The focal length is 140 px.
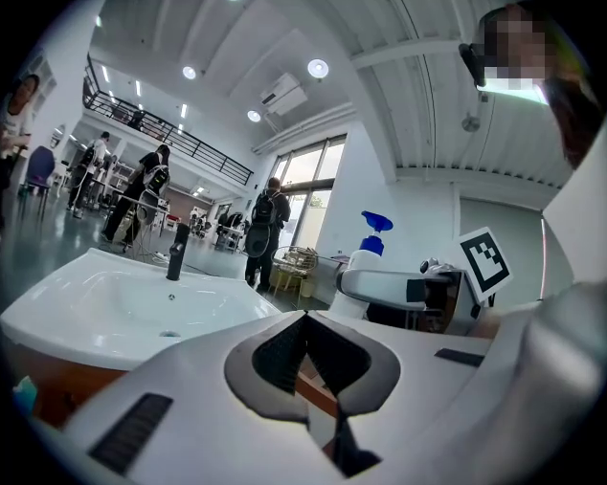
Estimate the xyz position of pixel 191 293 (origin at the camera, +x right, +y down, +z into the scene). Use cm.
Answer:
(-33.0, 15.1, 35.6)

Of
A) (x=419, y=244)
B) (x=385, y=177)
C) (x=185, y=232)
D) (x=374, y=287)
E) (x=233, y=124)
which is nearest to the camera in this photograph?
(x=374, y=287)

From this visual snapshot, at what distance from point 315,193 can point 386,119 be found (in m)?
2.541

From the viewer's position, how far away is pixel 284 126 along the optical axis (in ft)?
15.619

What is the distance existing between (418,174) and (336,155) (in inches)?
95.27

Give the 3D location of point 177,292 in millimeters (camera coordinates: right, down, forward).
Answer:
(-358, 143, 325)

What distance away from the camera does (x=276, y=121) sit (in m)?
4.484

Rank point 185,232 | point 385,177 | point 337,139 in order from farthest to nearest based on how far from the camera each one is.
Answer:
point 337,139 → point 385,177 → point 185,232

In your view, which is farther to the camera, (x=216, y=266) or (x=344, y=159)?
(x=344, y=159)

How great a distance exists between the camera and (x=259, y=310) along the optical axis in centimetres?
42.7

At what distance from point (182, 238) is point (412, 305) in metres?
0.534

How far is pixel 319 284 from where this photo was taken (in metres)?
2.464

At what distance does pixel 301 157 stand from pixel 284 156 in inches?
42.32

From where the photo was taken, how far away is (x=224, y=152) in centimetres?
491.4

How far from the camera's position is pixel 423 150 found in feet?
5.111

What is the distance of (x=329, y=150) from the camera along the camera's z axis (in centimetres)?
385.6

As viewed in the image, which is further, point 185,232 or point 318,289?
point 318,289

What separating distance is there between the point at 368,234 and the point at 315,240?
1324mm

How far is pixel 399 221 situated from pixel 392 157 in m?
0.997

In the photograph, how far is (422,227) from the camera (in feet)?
5.825

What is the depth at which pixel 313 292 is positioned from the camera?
2.474 m

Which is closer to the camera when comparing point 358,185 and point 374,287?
point 374,287

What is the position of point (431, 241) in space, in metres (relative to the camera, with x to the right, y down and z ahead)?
(1.815, -0.008, 1.662)
